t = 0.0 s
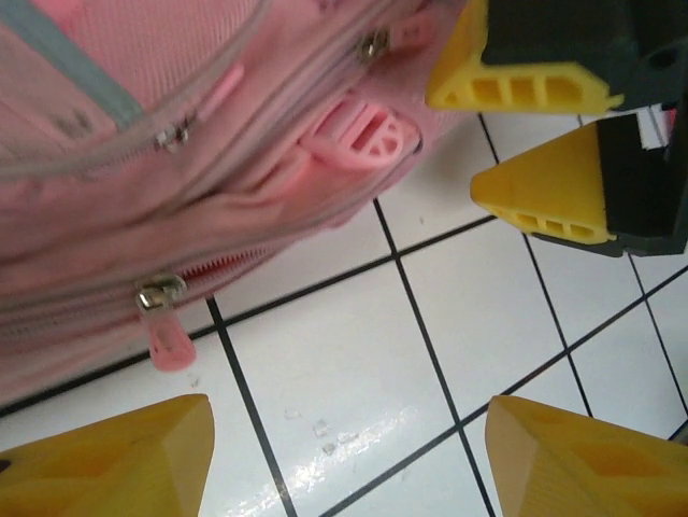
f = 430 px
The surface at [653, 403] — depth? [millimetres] 308
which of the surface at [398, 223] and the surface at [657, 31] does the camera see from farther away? surface at [398, 223]
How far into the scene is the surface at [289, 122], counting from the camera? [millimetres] 167
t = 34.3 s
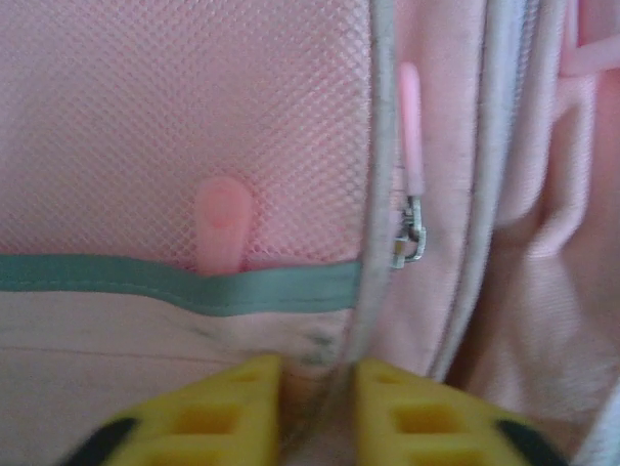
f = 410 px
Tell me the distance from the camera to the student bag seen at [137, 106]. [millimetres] 85
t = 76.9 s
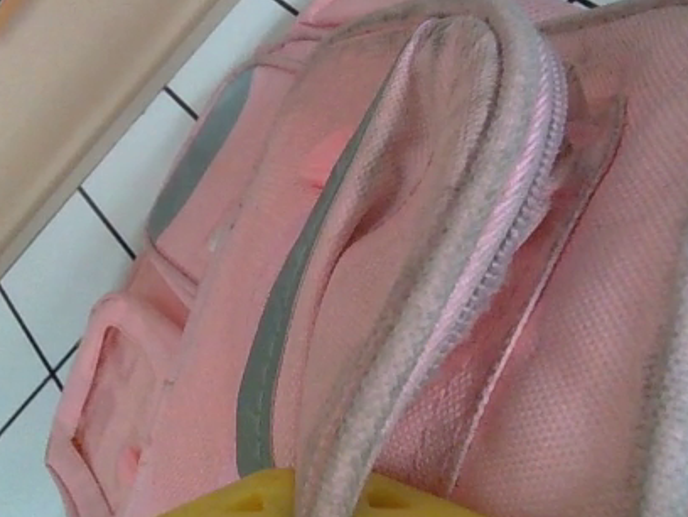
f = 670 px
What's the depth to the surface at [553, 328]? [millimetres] 91
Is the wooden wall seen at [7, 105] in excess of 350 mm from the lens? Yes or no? yes
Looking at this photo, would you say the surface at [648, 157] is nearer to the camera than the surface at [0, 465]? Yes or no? yes
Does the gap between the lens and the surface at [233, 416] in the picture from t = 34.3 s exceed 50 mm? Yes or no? yes
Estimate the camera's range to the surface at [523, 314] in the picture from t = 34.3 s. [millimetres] 94
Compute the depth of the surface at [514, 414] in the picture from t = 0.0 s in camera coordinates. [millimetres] 81
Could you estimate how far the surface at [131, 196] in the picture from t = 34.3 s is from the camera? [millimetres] 88
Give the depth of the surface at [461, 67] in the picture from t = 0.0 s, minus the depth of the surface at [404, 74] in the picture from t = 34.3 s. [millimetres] 43
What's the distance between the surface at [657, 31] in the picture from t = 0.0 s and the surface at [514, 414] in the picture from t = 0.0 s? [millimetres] 96
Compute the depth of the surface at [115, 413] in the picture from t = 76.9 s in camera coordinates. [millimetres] 407
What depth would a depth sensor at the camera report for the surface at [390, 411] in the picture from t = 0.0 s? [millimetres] 217
